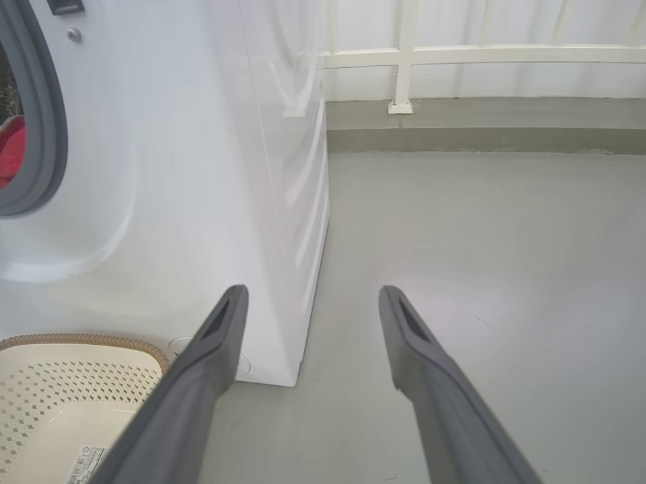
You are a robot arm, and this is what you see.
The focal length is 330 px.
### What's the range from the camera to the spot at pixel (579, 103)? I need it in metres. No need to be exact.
1.10 metres

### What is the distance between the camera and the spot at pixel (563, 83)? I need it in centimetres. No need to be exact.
113 centimetres

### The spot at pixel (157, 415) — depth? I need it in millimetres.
59 millimetres

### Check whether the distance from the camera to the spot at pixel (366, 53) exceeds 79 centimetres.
Yes

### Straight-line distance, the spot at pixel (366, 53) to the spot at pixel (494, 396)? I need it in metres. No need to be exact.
1.01 metres

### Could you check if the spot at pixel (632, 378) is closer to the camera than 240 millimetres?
No

